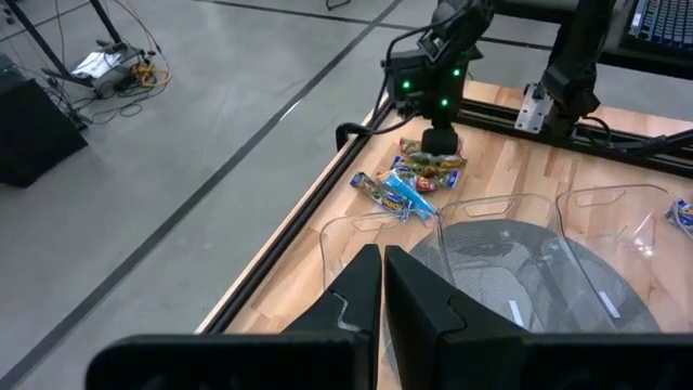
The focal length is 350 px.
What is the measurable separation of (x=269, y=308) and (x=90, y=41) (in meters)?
3.734

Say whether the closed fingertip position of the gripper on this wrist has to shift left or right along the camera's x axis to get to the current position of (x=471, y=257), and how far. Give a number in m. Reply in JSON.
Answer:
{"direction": "right", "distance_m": 0.189}

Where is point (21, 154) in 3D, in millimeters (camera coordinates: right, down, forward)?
(-1895, -253, 2002)

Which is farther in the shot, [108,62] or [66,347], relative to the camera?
[108,62]

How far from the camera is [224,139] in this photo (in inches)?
86.17

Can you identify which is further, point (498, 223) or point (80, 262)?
point (80, 262)

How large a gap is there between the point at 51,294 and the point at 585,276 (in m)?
2.060

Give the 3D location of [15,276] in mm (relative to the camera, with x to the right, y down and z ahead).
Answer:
(-1614, 380, 1679)

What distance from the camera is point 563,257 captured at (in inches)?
21.86

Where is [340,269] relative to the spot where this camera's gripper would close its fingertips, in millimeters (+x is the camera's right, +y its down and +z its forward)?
(-25, 99, 473)

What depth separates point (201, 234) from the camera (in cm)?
173.2

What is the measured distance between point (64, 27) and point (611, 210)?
4572 millimetres

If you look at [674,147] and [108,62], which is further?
[108,62]

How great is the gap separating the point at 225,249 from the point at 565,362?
5.733 ft

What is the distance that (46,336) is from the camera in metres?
1.469

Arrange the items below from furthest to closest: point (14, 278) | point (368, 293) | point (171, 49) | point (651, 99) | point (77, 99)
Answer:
point (171, 49) > point (77, 99) > point (651, 99) > point (14, 278) > point (368, 293)

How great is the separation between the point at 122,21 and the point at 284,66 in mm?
2117

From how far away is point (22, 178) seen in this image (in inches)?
80.20

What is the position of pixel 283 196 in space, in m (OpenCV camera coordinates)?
(-0.346, -0.008, 1.832)

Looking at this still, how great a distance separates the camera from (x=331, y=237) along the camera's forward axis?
2.052 feet

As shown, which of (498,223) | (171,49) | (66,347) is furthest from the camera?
(171,49)

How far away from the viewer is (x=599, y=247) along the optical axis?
562 millimetres

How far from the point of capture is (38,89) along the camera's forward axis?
1.975 metres

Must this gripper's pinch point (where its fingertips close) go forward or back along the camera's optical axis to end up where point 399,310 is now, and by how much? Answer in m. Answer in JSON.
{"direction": "back", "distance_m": 0.027}

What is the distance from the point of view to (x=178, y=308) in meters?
1.489

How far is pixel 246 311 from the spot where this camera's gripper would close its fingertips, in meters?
0.498

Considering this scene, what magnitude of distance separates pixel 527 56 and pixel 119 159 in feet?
9.202
